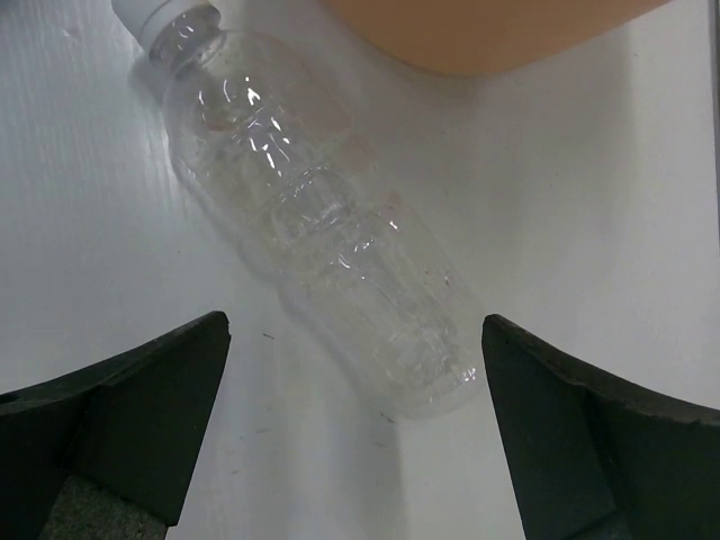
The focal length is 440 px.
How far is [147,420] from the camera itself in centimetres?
9.8

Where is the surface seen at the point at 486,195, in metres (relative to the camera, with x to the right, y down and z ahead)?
(0.068, -0.042, 0.258)

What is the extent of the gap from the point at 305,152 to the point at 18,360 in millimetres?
151

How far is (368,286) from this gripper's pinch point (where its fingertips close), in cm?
8.3

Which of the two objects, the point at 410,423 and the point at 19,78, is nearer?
the point at 19,78

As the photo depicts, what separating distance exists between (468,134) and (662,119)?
16.8cm

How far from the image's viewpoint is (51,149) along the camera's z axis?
179 millimetres

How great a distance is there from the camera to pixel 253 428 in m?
0.213

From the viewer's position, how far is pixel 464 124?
251 millimetres

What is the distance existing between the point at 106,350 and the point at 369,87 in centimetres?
17.7

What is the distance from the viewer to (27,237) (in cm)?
17.7

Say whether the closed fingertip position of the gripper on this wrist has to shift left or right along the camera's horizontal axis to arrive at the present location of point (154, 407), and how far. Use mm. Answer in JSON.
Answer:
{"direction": "left", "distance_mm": 44}

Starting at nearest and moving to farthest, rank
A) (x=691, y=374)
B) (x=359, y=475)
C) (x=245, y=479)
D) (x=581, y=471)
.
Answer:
1. (x=581, y=471)
2. (x=245, y=479)
3. (x=359, y=475)
4. (x=691, y=374)

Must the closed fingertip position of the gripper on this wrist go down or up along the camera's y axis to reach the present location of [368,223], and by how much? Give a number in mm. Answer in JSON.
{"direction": "up", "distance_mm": 42}

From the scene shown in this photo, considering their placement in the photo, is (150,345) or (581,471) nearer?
(581,471)

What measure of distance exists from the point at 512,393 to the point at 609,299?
221 millimetres

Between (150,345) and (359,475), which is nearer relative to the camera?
(150,345)

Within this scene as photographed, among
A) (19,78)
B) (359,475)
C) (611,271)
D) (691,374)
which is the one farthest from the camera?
(691,374)

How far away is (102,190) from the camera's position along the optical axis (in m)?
0.186

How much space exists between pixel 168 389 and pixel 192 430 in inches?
0.85

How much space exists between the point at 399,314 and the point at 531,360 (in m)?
0.138

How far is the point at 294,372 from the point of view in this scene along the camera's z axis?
0.720ft

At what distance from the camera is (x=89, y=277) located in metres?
0.185

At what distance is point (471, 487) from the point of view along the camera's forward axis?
0.859 ft

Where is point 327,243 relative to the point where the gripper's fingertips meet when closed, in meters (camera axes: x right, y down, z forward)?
(-0.015, -0.031, 0.074)

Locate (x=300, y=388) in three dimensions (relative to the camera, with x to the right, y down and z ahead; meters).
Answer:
(-0.035, 0.061, 0.221)

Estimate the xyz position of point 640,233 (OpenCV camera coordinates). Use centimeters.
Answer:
(19.1, -2.4, 30.9)
